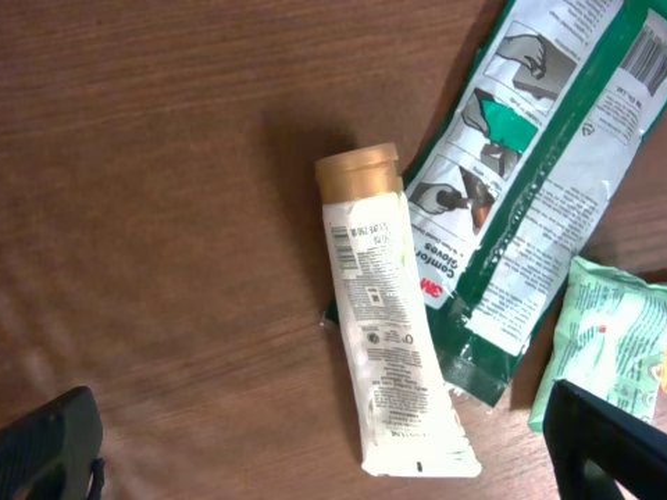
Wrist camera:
- Suppose the arm on whichever side of the frame is closer handles the green packet at (616,331). Is that the left-side arm?
A: yes
B: no
- B
- Reading the image line by line, starting at the top like a page of text, which of the gold cap at (356,174) or the green packet at (616,331) comes later?
A: the green packet
B: the gold cap
- A
- If a tool sweeps the gold cap at (356,174) rightward in the camera image, does the gold cap at (356,174) get closer to the green packet at (616,331)?
A: no
B: yes
- B
